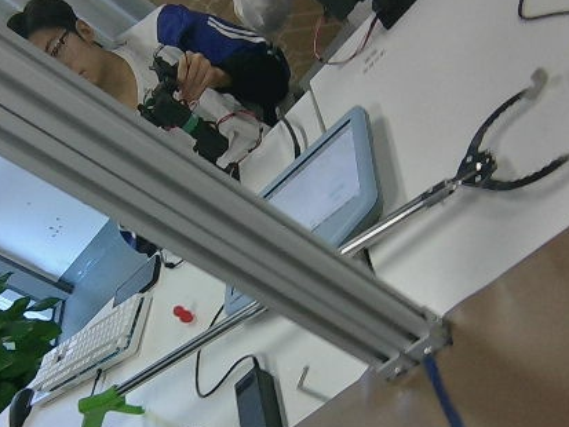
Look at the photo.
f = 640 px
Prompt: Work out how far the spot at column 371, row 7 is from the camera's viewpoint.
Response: 1.083 meters

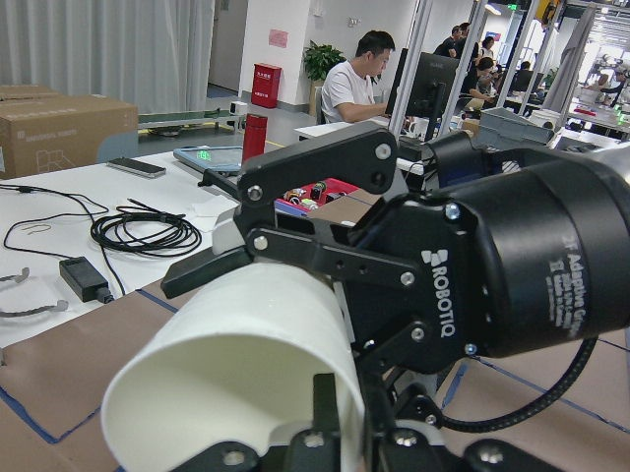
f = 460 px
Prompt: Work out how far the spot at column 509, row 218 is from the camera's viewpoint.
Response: 0.160 meters

